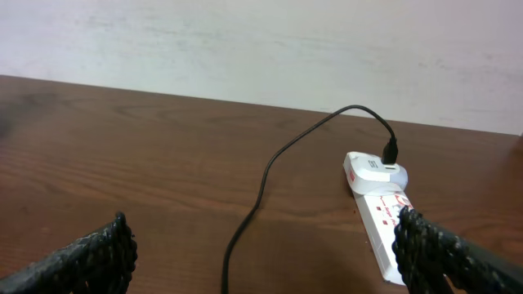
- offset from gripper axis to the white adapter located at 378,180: 14.6 cm to the right and 10.3 cm down
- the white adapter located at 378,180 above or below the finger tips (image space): above
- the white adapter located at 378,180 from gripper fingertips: 27.4 cm
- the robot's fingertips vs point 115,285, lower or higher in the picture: higher
